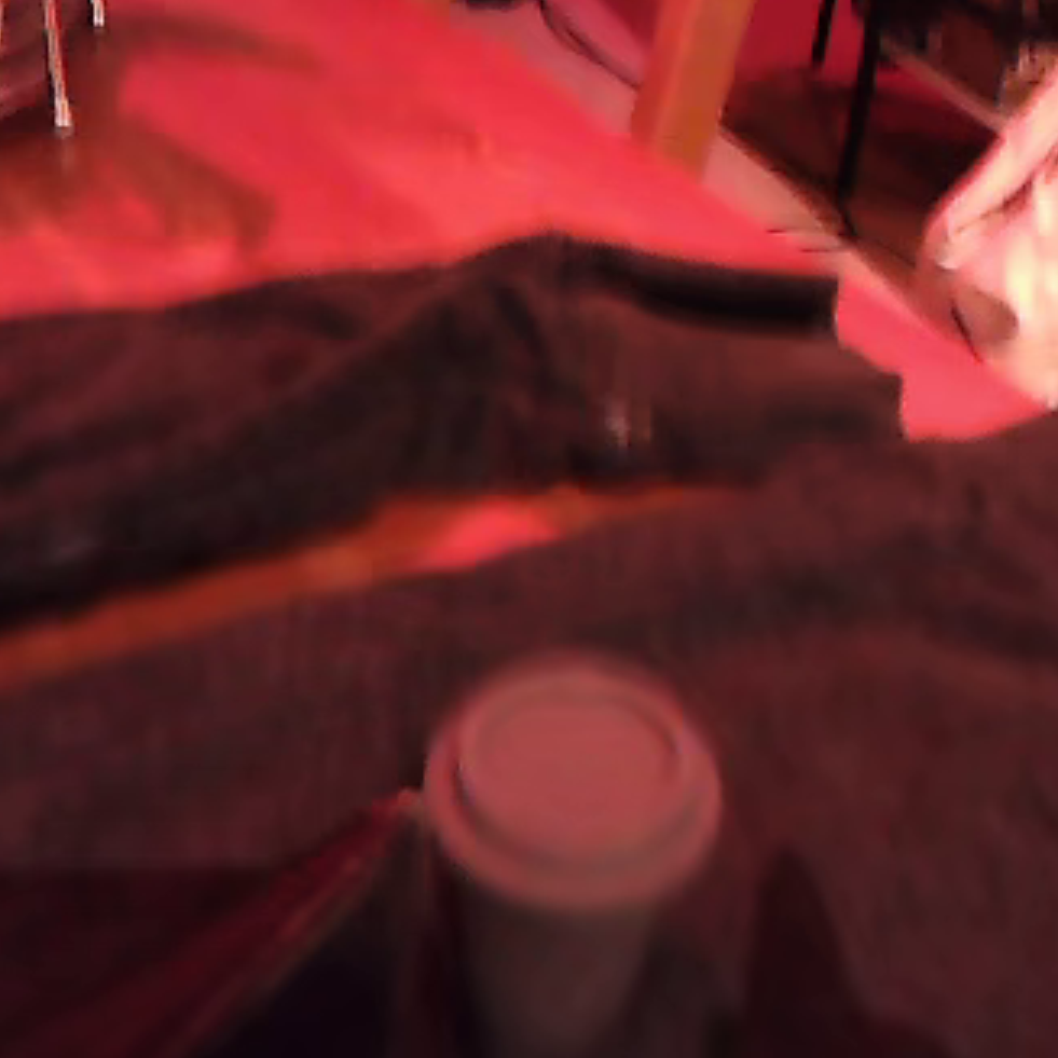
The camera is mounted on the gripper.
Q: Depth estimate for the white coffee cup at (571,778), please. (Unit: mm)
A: Roughly 174 mm
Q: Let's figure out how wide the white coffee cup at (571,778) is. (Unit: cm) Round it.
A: Roughly 3 cm
